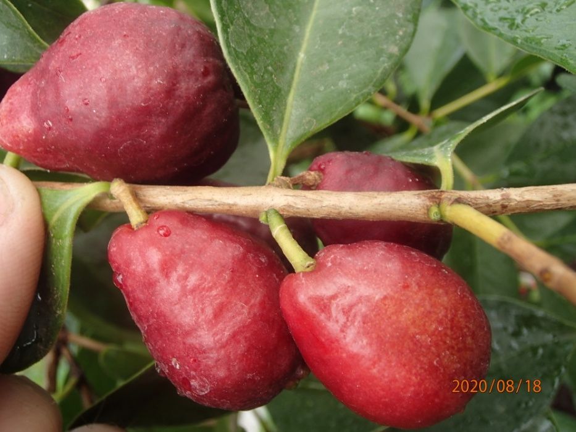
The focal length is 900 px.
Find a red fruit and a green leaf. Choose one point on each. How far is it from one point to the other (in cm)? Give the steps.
Red fruit: at (206, 307), depth ≈ 12.3 cm
Green leaf: at (450, 143), depth ≈ 13.9 cm
Gap in the image plane ≈ 4.4 cm
Depth gap = 13.9 - 12.3 = 1.6 cm
Total distance = √(gap in the image plane² + depth gap²) = √(4.4² + 1.6²) = 4.7 cm
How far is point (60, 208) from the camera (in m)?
0.138
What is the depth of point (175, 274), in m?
0.125
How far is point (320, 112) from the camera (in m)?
0.143
